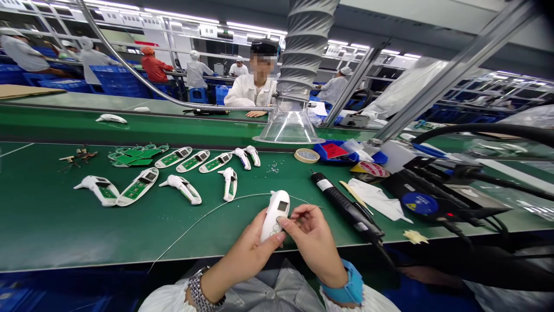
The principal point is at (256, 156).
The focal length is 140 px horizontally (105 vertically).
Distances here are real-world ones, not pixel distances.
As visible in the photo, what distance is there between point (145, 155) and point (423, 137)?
0.889m

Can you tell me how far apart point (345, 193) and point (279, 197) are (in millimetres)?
243

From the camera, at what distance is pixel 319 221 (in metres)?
0.214

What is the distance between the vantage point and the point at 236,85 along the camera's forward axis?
971 millimetres

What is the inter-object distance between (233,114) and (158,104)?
1.359 feet

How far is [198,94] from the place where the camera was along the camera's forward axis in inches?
124.29

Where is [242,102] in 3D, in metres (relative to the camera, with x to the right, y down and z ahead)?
(-0.094, -0.500, 0.942)

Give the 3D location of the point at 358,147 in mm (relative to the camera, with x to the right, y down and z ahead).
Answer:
(362, -41, 476)

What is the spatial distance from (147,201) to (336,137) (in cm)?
111.9

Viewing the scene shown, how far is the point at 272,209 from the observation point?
0.750 ft

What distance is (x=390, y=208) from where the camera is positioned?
331 millimetres

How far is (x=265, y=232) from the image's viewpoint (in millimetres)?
215

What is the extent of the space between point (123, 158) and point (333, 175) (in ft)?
1.994

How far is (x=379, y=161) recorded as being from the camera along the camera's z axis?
18.82 inches

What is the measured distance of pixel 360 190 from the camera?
1.234 ft

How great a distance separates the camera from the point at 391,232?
312 millimetres

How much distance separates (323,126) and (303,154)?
0.469m

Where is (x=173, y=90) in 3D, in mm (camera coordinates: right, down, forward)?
(-2046, -2157, 3362)
